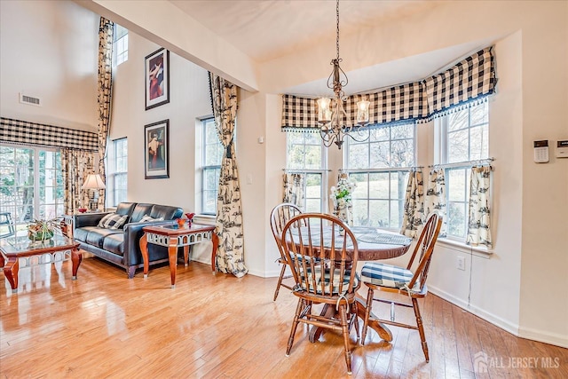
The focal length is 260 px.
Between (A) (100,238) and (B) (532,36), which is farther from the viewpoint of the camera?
(A) (100,238)

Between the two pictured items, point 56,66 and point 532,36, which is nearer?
point 532,36

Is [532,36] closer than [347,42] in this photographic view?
Yes

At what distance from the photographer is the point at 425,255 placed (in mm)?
1604

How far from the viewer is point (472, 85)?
2316 millimetres

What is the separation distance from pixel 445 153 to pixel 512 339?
5.65 feet

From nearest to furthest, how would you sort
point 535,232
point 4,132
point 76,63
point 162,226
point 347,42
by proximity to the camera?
point 535,232 → point 347,42 → point 162,226 → point 4,132 → point 76,63

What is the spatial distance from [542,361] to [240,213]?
9.69 feet

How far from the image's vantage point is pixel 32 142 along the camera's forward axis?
4.68 m

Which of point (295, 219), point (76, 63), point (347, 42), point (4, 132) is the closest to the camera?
point (295, 219)

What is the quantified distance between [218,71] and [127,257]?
2.49m

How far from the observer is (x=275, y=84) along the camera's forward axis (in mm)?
3201

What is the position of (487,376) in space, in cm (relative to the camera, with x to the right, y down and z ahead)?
(122, 112, 154)

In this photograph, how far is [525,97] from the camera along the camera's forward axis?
196cm

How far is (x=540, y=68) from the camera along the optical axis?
190cm

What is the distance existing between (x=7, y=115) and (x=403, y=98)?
249 inches

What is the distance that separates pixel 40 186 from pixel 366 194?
5.94m

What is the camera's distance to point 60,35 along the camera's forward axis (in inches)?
199

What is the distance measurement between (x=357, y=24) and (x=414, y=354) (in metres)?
2.84

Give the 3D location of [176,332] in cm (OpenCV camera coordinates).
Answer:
(-84, 111, 201)

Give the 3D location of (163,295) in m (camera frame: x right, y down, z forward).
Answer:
(-1.26, 1.11, 2.71)

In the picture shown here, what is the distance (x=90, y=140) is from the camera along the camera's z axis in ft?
17.8

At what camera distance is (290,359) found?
1.70 meters
